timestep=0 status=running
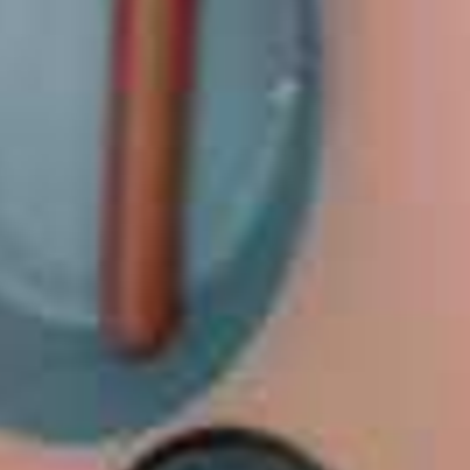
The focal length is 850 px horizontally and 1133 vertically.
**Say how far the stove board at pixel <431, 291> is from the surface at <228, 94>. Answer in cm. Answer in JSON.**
{"value_cm": 9.2}

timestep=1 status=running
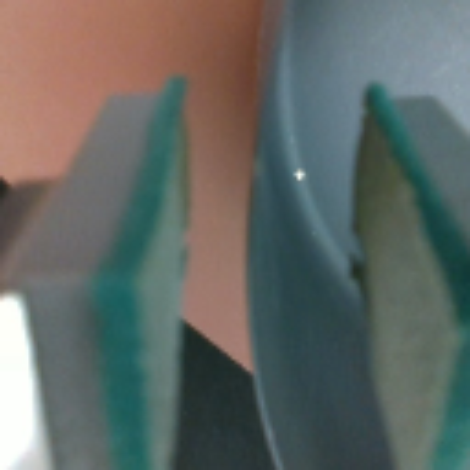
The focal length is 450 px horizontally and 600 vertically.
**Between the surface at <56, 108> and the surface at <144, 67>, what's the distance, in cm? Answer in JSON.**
{"value_cm": 3.1}

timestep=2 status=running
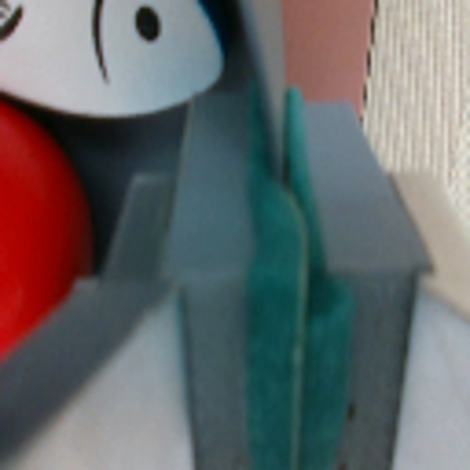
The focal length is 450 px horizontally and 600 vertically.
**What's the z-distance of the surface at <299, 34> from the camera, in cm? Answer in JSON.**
{"value_cm": 15.2}

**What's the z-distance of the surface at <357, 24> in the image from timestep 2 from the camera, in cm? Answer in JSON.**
{"value_cm": 15.2}

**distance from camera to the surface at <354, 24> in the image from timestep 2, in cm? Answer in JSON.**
{"value_cm": 15.2}

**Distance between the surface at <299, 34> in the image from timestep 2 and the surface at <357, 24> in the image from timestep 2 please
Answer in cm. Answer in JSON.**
{"value_cm": 2.0}

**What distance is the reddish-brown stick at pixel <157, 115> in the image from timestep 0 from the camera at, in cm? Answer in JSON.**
{"value_cm": 28.9}

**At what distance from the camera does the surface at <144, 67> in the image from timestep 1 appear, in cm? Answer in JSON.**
{"value_cm": 14.7}

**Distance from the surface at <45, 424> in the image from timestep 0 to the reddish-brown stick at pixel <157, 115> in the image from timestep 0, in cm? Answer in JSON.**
{"value_cm": 9.0}

